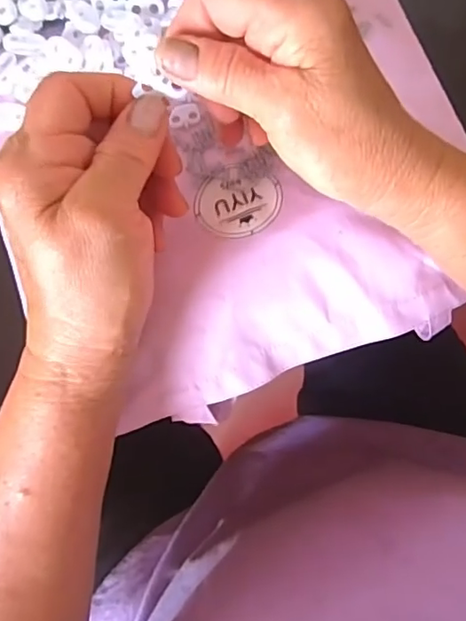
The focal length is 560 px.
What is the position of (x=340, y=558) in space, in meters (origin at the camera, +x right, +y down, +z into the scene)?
(0.058, 0.128, 0.295)

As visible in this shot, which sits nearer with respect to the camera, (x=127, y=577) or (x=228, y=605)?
(x=228, y=605)

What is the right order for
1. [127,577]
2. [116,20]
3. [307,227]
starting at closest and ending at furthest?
1. [307,227]
2. [116,20]
3. [127,577]

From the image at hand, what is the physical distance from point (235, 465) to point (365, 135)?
34.0 centimetres

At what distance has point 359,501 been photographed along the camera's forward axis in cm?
35.5

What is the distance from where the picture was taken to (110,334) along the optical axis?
239mm

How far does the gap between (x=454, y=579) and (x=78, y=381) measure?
0.578 feet

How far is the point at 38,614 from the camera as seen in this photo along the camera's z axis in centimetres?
26.6

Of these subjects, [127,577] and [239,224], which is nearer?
[239,224]

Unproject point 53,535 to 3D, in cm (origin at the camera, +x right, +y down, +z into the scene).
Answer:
(-7.5, 9.6, 26.0)

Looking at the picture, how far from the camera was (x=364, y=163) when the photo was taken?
0.718 feet

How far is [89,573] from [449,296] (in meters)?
0.236

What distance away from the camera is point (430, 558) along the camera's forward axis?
25.2 cm

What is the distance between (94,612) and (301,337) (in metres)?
0.265

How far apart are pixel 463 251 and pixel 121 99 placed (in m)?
0.167

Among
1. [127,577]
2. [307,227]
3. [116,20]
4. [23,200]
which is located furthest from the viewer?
[127,577]

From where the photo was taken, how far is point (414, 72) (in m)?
0.312

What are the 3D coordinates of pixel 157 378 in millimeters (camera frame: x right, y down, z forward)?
(-36, 34, 297)

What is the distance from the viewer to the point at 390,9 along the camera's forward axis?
12.59 inches

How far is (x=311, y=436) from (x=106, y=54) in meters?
0.324

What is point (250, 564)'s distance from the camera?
0.338 metres

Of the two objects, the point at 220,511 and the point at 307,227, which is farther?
the point at 220,511

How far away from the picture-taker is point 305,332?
0.300 m
